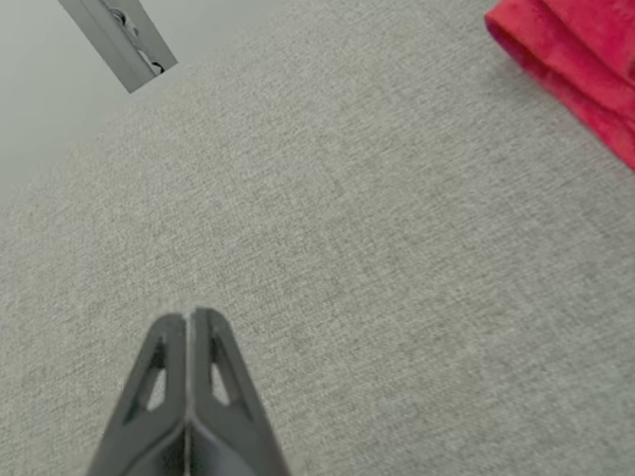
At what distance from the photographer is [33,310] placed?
0.242 meters

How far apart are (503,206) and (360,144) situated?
6.1 centimetres

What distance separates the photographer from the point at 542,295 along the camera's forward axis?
6.34 inches

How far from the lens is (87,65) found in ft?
2.080

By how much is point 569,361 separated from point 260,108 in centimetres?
17.4

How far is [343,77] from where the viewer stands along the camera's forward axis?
26.3 centimetres

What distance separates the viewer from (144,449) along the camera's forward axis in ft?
0.234

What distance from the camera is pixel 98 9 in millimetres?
610

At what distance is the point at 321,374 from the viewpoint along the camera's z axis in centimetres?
16.7

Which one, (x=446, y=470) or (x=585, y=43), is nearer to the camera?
(x=446, y=470)

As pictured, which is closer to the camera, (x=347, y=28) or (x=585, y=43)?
(x=585, y=43)

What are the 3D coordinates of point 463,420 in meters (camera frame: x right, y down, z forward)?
(0.033, 0.042, 0.147)

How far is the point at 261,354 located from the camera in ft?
0.586

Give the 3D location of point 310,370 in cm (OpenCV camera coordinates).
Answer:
(-0.2, 3.7, 16.9)

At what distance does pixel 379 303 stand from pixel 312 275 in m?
0.026

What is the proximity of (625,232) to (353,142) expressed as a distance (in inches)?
3.74

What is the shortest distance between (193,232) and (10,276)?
0.112m

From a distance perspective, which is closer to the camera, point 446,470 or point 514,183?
point 446,470

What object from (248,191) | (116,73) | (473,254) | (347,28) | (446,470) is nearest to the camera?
(446,470)

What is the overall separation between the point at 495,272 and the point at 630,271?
0.096 ft

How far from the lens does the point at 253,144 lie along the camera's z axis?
0.842ft

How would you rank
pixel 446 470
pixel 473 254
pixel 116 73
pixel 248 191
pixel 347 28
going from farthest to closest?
1. pixel 116 73
2. pixel 347 28
3. pixel 248 191
4. pixel 473 254
5. pixel 446 470

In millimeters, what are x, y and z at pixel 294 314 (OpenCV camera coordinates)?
(-7, 23, 184)
